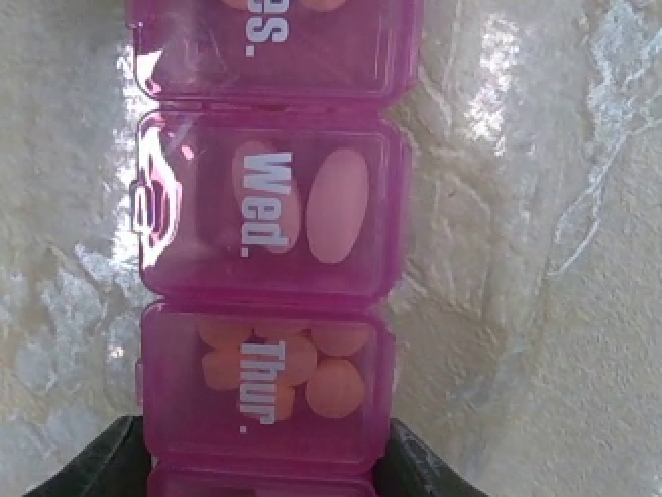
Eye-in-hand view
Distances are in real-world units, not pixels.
Straight-line distance, the point at (x=467, y=160) to the point at (x=271, y=156): 3.9 cm.
The camera is separated from the point at (x=33, y=57) by 13.7 cm.
From the viewpoint of this photo, the point at (x=592, y=306) is 14.3 cm away.
Of the point at (x=414, y=487) and the point at (x=467, y=160), the camera is farther from the point at (x=467, y=160).
The straight-line distance between the point at (x=592, y=306) and the point at (x=33, y=57) is 10.7 cm.
As the crow flies, the point at (x=309, y=318) to the point at (x=414, y=487) is 3.0 cm.
